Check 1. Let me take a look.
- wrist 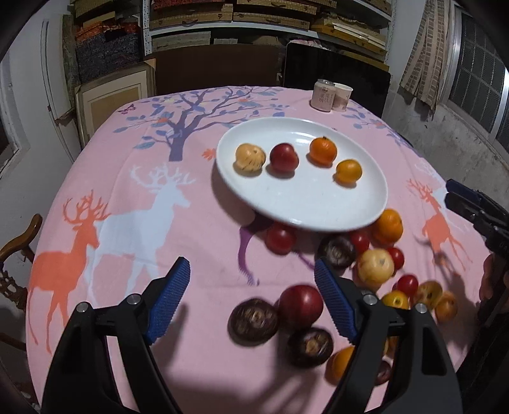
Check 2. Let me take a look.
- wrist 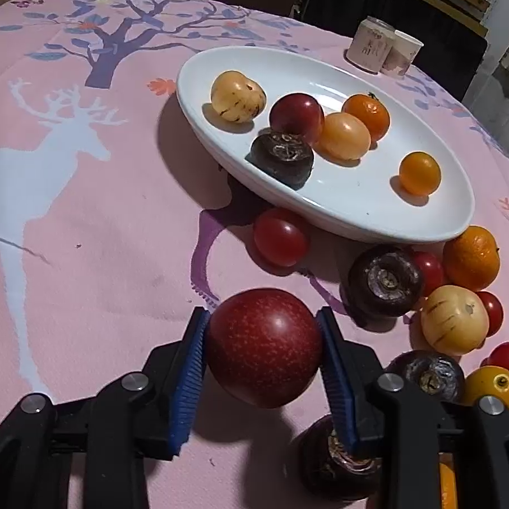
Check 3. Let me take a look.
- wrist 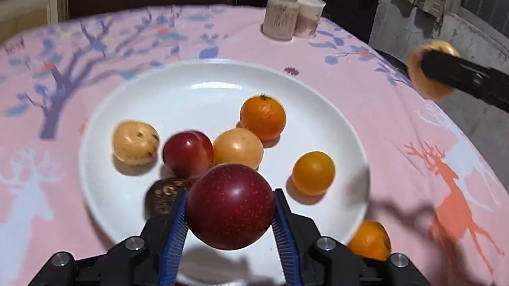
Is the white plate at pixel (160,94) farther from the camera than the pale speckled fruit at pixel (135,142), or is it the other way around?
The white plate is more distant.
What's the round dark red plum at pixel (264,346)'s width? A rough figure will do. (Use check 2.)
About 4cm, judging by the image.
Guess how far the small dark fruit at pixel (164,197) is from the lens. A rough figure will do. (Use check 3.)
I'd estimate 17cm.
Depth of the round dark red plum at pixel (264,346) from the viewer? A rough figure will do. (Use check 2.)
Depth: 9cm.
